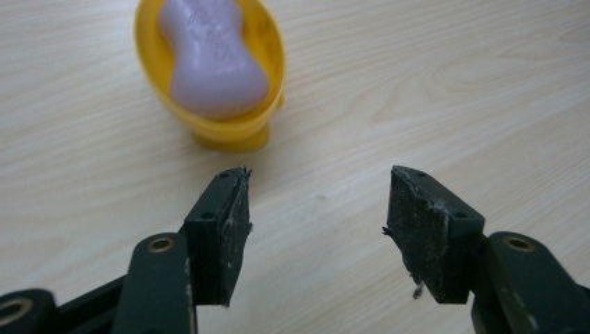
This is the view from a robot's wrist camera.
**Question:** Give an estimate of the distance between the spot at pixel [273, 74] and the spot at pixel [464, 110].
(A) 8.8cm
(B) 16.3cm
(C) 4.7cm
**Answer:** (B)

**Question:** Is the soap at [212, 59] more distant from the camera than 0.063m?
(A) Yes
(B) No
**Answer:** (A)

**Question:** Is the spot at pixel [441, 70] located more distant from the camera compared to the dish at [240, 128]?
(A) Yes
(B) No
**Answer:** (A)

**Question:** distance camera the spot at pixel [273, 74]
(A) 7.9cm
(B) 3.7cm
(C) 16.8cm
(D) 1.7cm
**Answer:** (C)

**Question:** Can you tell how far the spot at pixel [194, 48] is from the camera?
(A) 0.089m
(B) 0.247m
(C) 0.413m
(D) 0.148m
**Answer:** (D)

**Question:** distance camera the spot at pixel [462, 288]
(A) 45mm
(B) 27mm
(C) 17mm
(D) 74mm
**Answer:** (D)

